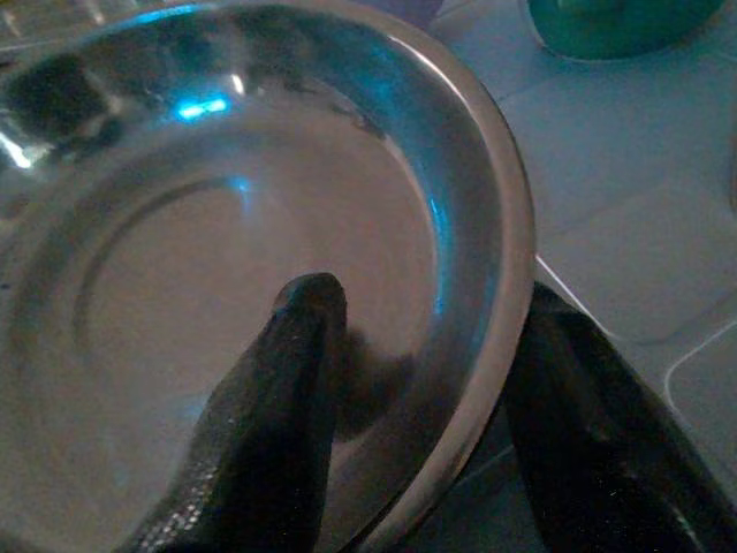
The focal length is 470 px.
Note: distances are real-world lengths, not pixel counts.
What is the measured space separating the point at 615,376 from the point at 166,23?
162mm

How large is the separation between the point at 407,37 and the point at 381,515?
108mm

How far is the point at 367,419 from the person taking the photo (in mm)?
98

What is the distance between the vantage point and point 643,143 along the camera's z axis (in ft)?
0.48

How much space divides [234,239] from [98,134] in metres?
0.07

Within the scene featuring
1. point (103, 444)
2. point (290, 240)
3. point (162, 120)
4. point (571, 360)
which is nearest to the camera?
point (571, 360)

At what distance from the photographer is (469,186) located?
10.4 cm

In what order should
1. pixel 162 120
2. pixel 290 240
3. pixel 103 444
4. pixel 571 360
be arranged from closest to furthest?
pixel 571 360 → pixel 103 444 → pixel 290 240 → pixel 162 120

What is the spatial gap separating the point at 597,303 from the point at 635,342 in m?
0.01

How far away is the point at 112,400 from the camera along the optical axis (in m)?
0.12

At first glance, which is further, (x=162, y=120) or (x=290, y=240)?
(x=162, y=120)

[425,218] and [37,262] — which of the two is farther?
[37,262]

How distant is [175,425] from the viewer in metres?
0.11

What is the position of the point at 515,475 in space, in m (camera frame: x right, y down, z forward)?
(0.026, 0.037, 0.085)

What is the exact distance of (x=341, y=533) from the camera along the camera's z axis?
0.07 metres

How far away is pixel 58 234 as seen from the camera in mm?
154

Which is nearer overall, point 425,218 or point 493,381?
point 493,381

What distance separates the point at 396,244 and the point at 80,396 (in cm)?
9.1

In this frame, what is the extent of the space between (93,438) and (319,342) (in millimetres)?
77

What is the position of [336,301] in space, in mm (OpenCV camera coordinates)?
(-6, 6, 91)

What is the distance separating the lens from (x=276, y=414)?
60 millimetres

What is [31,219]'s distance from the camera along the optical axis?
15.5 cm

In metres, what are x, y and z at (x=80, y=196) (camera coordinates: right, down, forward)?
(-0.099, -0.025, 0.159)
